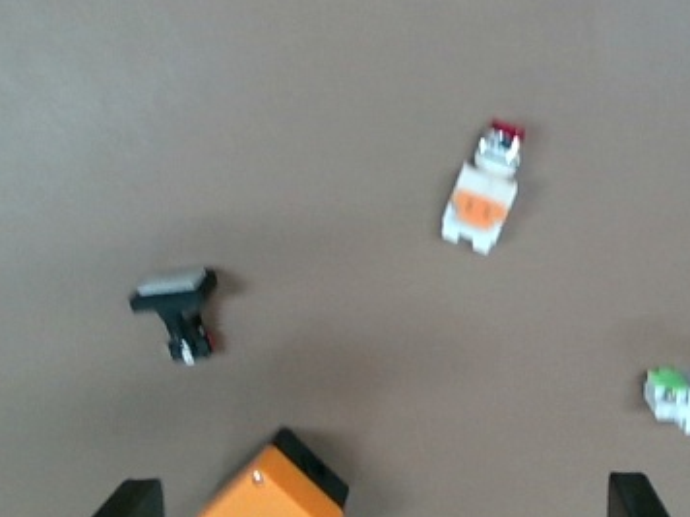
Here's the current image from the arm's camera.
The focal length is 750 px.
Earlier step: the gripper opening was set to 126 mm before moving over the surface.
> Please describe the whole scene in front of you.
On a plain brownish-grey surface there is a black T-shaped piece with a grey top on the left, and a white piece with an orange patch and a red end towards the upper right. An orange and black object is partly in view at the bottom, and a white piece with a green top is cut off by the right edge. Two dark shapes at the bottom edge look like the tips of your gripper.
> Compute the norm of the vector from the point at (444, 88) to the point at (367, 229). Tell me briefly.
Close to 108 mm.
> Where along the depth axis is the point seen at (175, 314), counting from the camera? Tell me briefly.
Maybe 521 mm.
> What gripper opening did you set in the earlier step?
I set the gripper opening to 126 mm.
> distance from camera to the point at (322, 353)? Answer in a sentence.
Its depth is about 540 mm.
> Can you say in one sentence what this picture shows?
A few small objects, including a black T-shaped piece and a white piece with an orange patch, lie spread out on a plain brownish-grey surface.
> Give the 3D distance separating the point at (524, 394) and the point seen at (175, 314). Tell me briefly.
Just about 244 mm.
